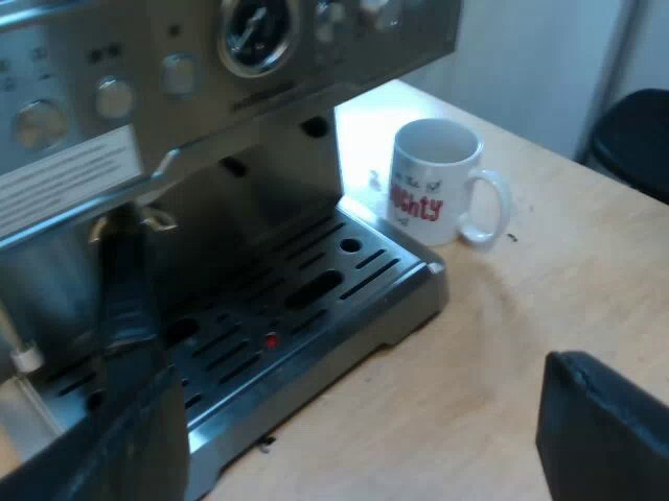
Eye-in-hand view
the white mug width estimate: 103 mm
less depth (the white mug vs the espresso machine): The espresso machine
